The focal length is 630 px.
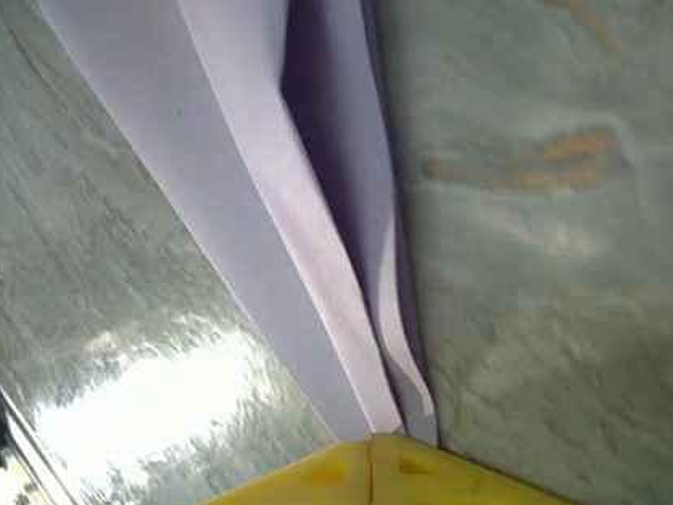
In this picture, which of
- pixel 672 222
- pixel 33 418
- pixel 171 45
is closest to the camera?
pixel 672 222

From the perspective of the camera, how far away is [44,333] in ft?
0.74

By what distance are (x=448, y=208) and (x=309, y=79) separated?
2.4cm

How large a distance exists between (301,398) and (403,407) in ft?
0.09

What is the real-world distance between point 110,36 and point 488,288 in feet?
0.29

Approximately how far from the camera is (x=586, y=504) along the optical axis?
0.07 metres

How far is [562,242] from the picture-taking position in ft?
0.20

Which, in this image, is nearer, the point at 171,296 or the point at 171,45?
the point at 171,45

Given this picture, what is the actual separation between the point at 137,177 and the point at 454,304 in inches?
3.17

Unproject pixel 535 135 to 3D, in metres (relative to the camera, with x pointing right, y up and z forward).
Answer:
(0.020, 0.012, 0.061)

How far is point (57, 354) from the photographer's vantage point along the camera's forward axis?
221mm

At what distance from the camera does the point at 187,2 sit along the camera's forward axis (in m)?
0.09

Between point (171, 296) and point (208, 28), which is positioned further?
point (171, 296)

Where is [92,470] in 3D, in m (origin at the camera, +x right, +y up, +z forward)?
(-0.089, -0.079, 0.235)

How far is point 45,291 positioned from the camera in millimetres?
208

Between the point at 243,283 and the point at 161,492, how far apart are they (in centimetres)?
10.2

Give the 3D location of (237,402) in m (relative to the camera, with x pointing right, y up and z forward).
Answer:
(-0.020, -0.030, 0.129)

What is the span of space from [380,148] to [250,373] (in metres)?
0.06

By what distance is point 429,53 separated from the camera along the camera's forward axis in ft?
0.22

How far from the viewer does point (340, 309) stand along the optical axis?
0.09 metres

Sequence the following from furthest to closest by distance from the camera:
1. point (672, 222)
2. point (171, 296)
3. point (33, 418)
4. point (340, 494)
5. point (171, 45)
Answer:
point (33, 418), point (171, 296), point (171, 45), point (340, 494), point (672, 222)

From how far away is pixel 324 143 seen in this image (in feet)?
0.27

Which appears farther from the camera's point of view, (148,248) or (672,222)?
(148,248)
